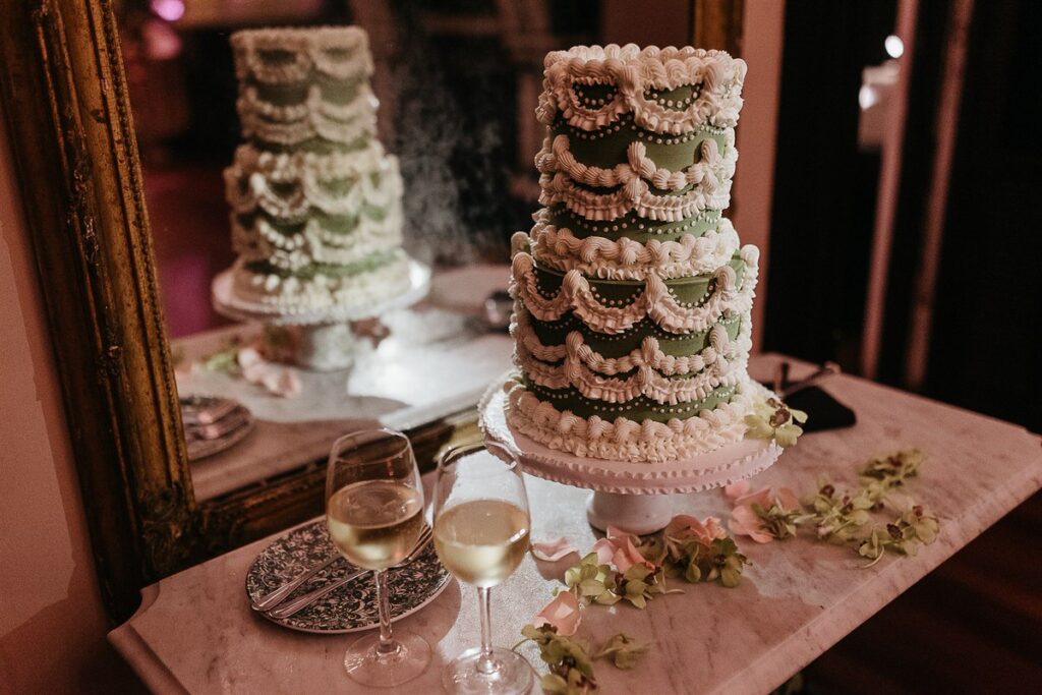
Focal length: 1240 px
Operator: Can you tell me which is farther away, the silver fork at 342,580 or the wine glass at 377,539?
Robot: silver fork
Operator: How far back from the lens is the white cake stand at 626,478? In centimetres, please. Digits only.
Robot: 111.7
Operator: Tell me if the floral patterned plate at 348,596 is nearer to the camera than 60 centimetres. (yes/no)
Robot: No
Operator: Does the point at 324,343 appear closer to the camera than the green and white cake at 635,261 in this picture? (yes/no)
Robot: No
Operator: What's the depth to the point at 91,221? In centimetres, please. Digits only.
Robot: 108.8
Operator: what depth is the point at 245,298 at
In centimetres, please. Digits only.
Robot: 133.6
